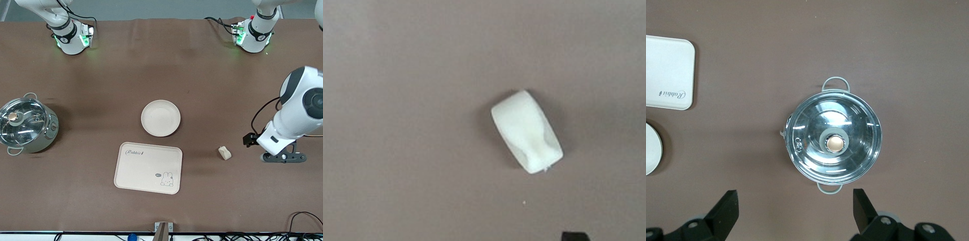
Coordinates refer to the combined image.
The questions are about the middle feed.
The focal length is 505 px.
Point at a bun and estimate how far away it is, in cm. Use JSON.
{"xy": [528, 132], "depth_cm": 39.3}
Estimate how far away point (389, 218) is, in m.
0.434
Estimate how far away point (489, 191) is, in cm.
42.9
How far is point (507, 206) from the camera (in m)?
0.429
